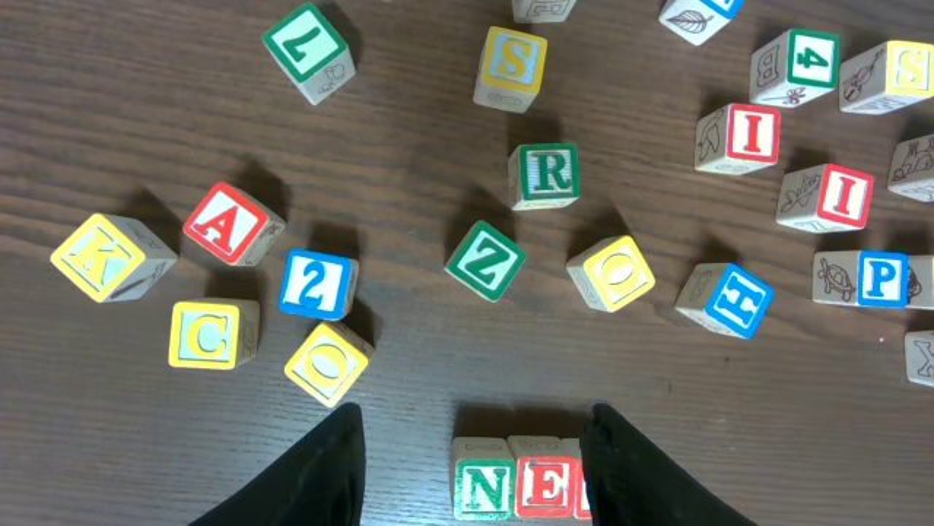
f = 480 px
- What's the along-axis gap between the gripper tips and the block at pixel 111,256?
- About 12.1 centimeters.
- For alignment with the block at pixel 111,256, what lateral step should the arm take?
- Left 16.2 centimeters.
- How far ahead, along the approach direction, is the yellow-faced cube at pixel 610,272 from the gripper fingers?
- About 14.1 centimeters.
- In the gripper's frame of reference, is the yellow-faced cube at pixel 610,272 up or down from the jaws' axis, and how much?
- Down 3.7 centimeters.
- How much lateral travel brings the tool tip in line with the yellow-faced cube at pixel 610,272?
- Right 7.1 centimeters.
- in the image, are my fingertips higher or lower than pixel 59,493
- Higher.
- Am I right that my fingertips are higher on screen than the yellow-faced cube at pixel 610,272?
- No.
